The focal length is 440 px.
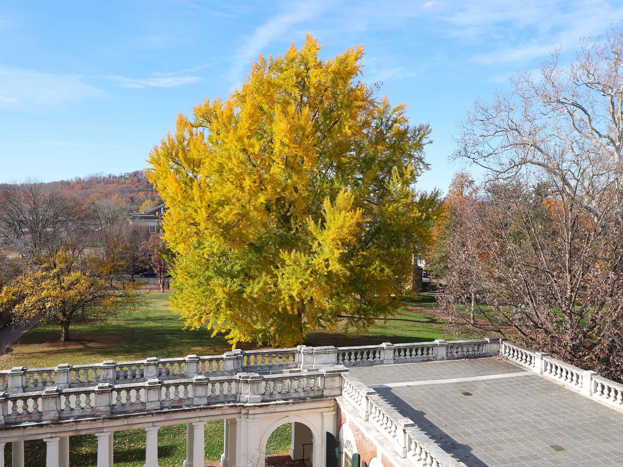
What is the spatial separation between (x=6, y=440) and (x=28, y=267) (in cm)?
1972

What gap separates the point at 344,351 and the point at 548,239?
36.9 ft

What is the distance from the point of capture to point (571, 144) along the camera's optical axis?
2347 centimetres

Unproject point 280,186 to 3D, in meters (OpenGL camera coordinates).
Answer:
(-1.34, 2.02, -18.82)

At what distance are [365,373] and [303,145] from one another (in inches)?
365

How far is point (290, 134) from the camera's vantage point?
17.9 meters

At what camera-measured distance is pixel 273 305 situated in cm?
1932

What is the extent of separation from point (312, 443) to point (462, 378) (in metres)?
5.87

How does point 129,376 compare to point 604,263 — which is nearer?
point 129,376

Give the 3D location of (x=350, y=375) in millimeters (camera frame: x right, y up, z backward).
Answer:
(1252, -4634, -14355)

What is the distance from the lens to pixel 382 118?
71.8 ft

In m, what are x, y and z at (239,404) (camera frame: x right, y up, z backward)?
(-2.24, -5.30, -13.55)

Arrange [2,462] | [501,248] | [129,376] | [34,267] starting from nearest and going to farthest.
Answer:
[2,462] < [129,376] < [501,248] < [34,267]

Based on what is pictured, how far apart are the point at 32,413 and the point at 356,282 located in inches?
519

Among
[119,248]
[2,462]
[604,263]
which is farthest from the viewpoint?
[119,248]

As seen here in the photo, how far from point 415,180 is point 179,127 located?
11.7m

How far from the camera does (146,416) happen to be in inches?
505

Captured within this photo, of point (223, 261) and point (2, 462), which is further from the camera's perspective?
point (223, 261)

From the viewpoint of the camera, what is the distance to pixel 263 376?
45.3ft

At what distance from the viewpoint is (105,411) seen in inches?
492

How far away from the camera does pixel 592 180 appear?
20056 millimetres

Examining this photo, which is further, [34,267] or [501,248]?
[34,267]

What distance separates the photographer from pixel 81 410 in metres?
12.4
